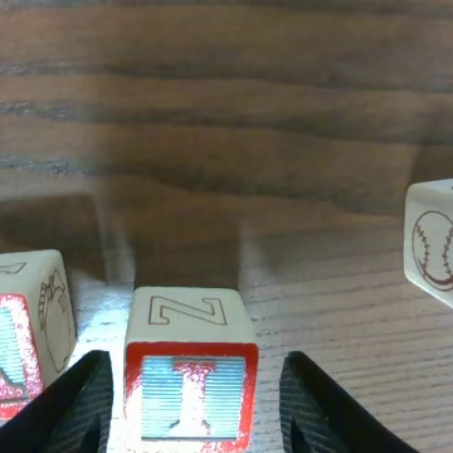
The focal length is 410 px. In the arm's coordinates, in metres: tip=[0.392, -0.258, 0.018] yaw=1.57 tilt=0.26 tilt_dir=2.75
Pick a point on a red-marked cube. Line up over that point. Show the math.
Red-marked cube: at (191, 344)
Spot straight below the gripper: (189, 371)
Error right in the picture ≈ 0.000 m
Error up in the picture ≈ 0.010 m
Picture right, in the arm's axes = (cos(yaw), sin(yaw)) = (cos(1.57), sin(1.57)) = (0.001, 1.000)
Picture up, in the arm's axes = (-sin(yaw), cos(yaw)) = (-1.000, 0.001)
Move = error right × picture right + error up × picture up = 0.000 × (0.001, 1.000) + 0.010 × (-1.000, 0.001) = (-0.010, 0.000) m
New position = tip + move = (0.392, -0.258) + (-0.010, 0.000) = (0.382, -0.258) m
Length of the move = √((-0.010)² + 0.000²) = 0.010 m
Lined up before the move (within 0.02 m)? 0.010 < 0.02, so yes
